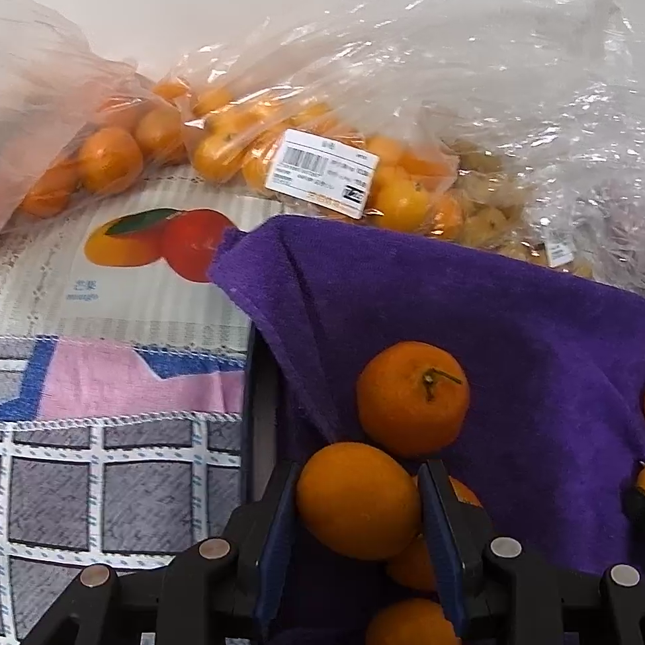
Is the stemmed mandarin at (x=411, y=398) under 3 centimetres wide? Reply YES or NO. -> NO
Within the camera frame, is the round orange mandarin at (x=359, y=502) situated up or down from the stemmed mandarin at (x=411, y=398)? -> down
